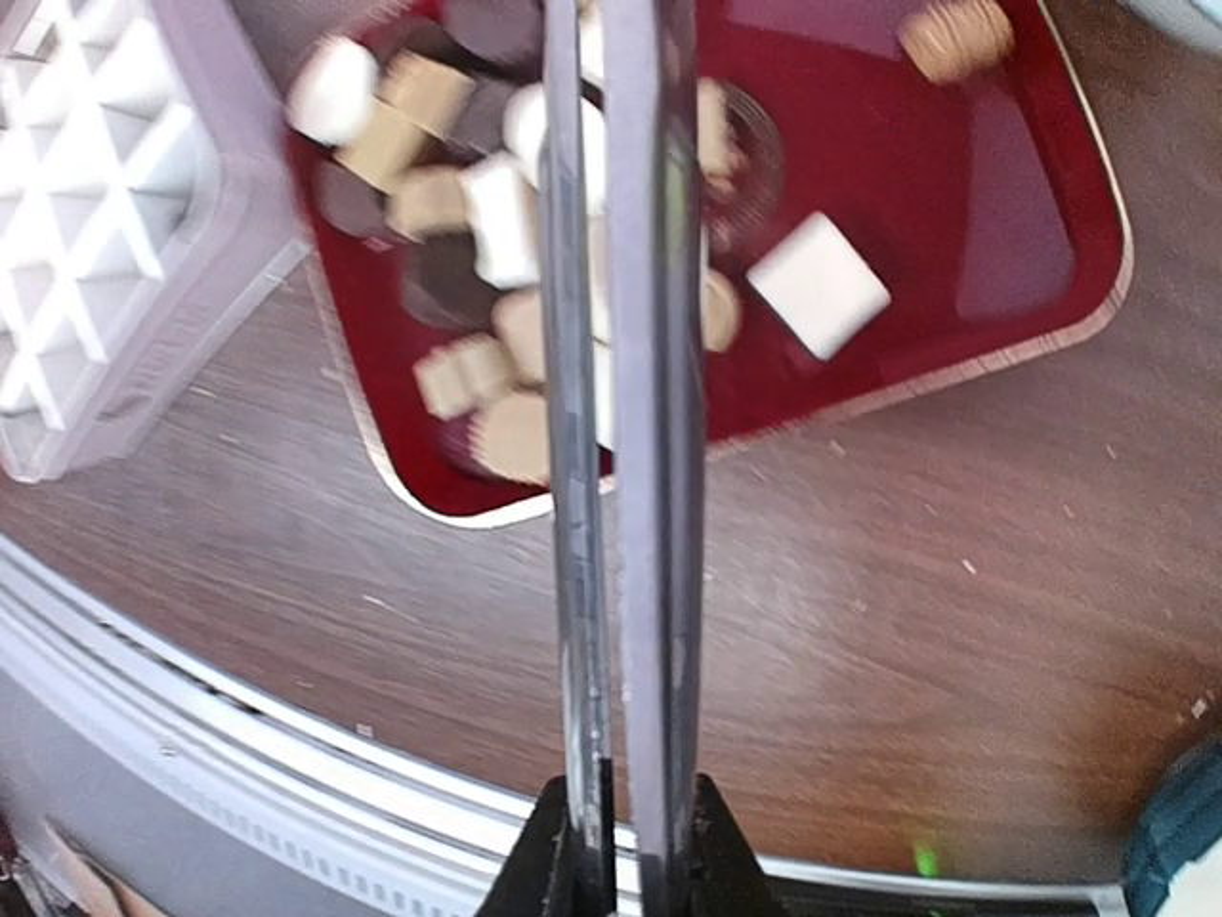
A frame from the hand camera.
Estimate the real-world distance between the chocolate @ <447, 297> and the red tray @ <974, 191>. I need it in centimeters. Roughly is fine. ~16 centimeters
